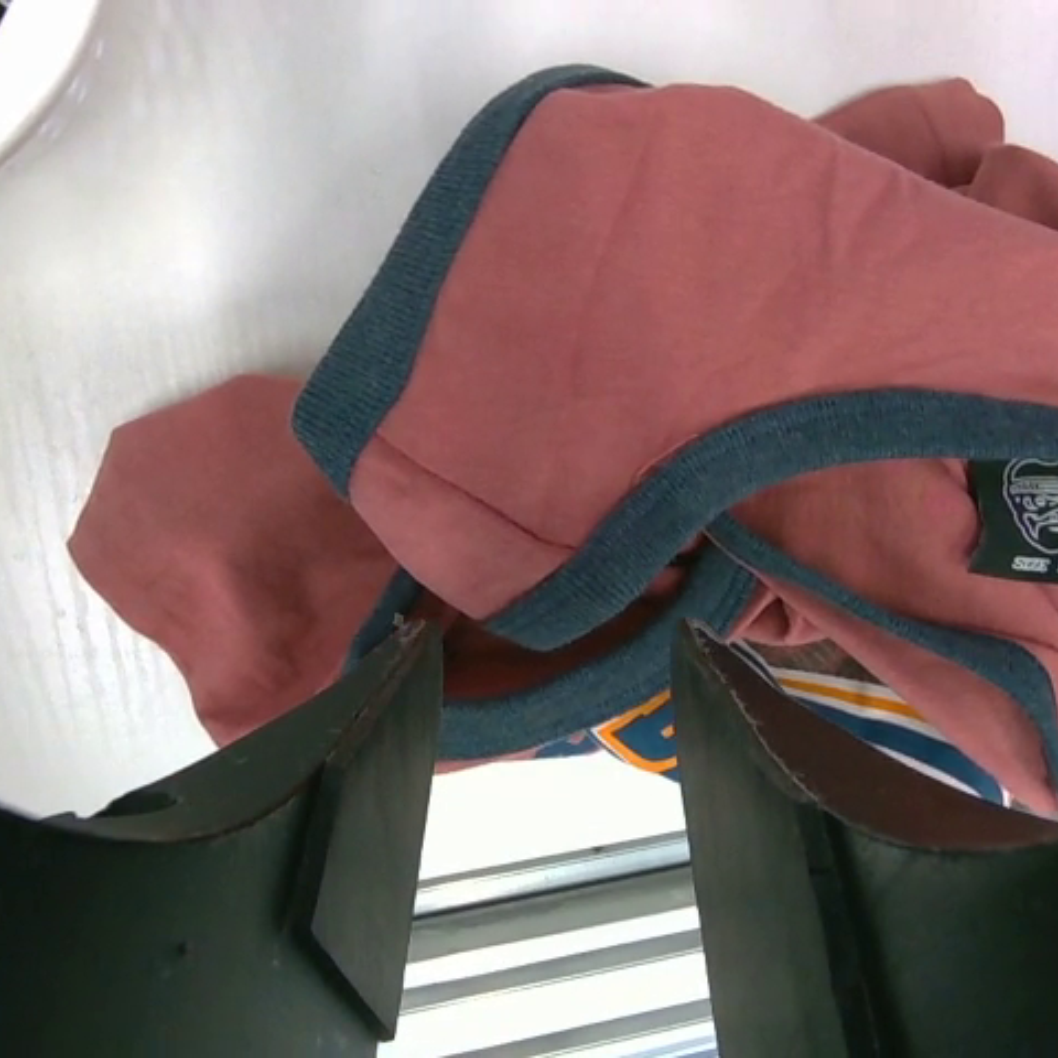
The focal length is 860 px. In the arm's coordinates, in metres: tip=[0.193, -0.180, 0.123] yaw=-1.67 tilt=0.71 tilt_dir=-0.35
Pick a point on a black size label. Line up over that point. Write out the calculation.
Black size label: pixel (1052, 512)
Going straight down, the gripper lands at: (529, 603)
Gap right in the picture ≈ 0.124 m
Gap up in the picture ≈ 0.012 m
Picture right, in the arm's axes = (cos(yaw), sin(yaw)) = (cos(-1.67), sin(-1.67)) = (-0.099, -0.995)
Picture up, in the arm's axes = (-sin(yaw), cos(yaw)) = (0.995, -0.099)
Move = gap right · picture right + gap up · picture up = 0.124 · (-0.099, -0.995) + 0.012 · (0.995, -0.099) = (0.000, -0.125) m
New position = tip + move = (0.193, -0.180) + (0.000, -0.125) = (0.193, -0.305) m
Distance to move = √(0.000² + (-0.125)²) = 0.125 m
Lined up before the move (within 0.02 m)? 0.125 ≥ 0.02, so no
